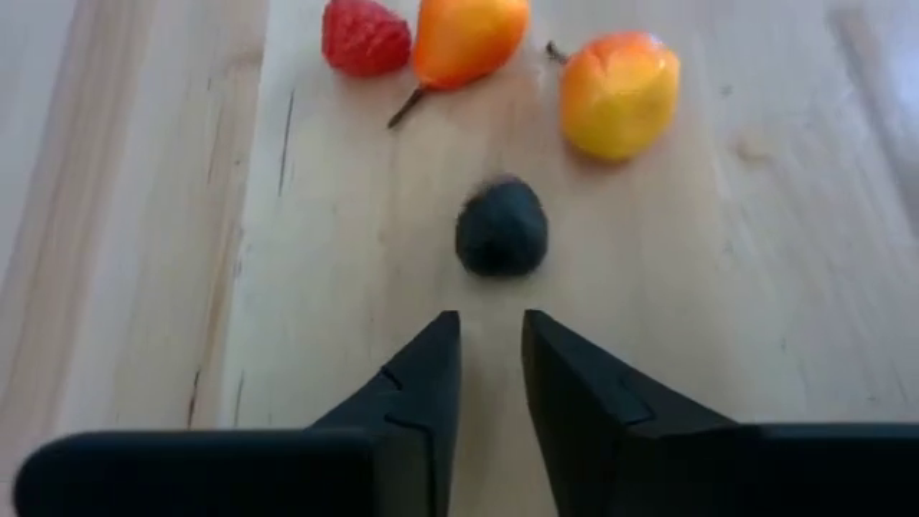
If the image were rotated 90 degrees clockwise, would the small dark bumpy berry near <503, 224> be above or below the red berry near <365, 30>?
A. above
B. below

B

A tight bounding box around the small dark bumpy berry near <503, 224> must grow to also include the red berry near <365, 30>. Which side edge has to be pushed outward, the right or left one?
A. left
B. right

A

